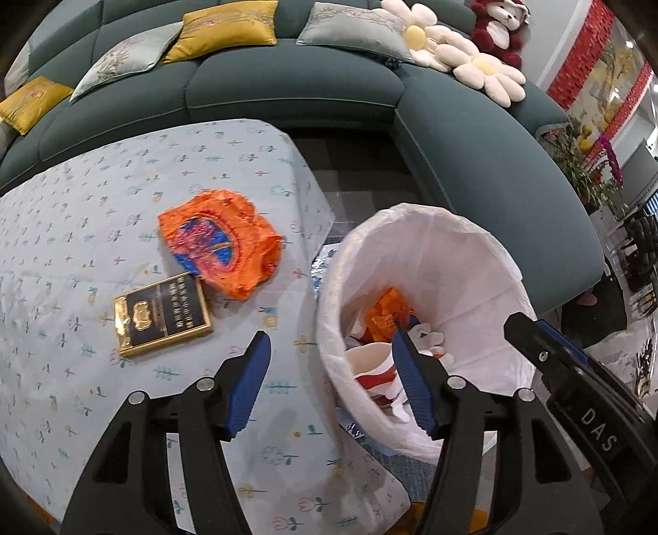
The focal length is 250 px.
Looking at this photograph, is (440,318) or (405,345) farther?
(440,318)

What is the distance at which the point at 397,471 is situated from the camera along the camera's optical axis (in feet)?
1.626

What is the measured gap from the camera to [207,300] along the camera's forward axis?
19.9 cm

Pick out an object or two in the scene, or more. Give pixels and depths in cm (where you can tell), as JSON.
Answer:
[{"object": "pale blue patterned cloth", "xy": [82, 197]}, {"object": "orange crumpled wrapper", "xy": [220, 241], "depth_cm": 21.5}, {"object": "white bag", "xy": [464, 263], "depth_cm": 29.9}]

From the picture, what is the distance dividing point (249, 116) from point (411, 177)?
70.4cm

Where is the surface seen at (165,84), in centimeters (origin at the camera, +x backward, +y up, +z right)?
(-50.3, 56.5, -50.7)

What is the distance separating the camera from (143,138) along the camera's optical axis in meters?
0.287

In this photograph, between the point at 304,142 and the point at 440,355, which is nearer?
the point at 440,355

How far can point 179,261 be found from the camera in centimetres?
18.9

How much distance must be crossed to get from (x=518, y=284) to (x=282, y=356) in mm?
278

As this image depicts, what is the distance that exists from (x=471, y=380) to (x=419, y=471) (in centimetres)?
48.7

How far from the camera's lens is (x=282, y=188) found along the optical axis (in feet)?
0.886

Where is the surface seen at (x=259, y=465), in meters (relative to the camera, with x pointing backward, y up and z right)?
(-0.144, -0.151, -0.053)

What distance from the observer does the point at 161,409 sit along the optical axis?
0.209 ft

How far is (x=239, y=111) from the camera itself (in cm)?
63.1

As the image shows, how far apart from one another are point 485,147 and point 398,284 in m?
0.484

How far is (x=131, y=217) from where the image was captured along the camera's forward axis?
8.70 inches

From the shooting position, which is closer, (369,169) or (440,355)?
(440,355)
